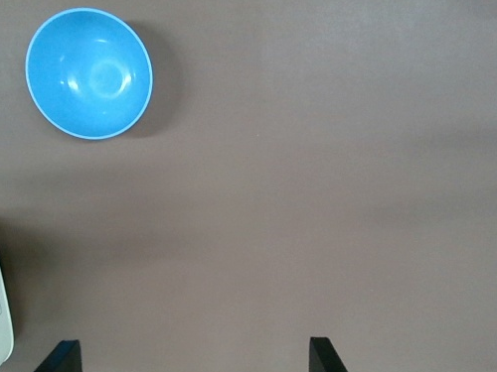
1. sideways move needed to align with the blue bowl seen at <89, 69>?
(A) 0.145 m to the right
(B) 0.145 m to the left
B
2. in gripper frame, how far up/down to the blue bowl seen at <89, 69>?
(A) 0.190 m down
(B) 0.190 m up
B
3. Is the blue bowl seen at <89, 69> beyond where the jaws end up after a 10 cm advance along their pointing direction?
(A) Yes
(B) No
A
